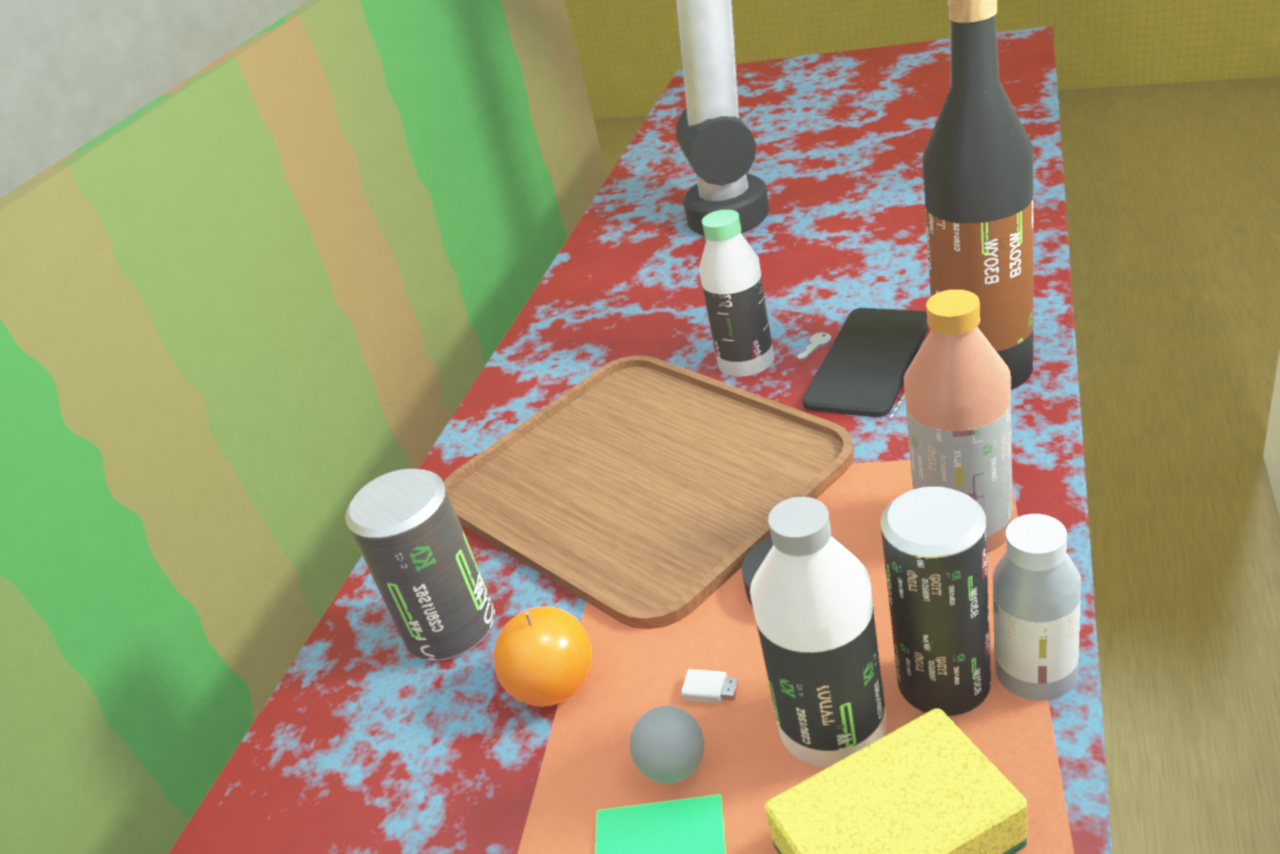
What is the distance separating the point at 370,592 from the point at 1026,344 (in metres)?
0.535

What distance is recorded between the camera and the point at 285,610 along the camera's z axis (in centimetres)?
101.1

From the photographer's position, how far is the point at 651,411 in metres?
0.928

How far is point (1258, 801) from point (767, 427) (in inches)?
36.08

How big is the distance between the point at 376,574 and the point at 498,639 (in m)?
0.092

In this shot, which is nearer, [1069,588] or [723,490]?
[1069,588]

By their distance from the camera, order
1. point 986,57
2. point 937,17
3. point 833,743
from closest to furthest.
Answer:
point 833,743 → point 986,57 → point 937,17

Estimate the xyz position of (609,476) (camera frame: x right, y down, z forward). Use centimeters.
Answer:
(-2.4, 3.9, 86.7)

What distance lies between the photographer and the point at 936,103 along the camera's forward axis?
1341mm

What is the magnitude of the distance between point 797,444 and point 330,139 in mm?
572

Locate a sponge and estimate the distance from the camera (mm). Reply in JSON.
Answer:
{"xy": [904, 799], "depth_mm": 546}

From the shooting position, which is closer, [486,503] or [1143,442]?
[486,503]

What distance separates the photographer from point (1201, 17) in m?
2.912

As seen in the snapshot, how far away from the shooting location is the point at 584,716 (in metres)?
0.679

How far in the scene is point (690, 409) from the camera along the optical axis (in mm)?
918

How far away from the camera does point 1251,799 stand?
133.3 centimetres

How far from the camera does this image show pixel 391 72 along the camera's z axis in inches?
46.69

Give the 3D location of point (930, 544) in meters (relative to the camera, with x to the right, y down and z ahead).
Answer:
(0.146, 0.059, 0.549)
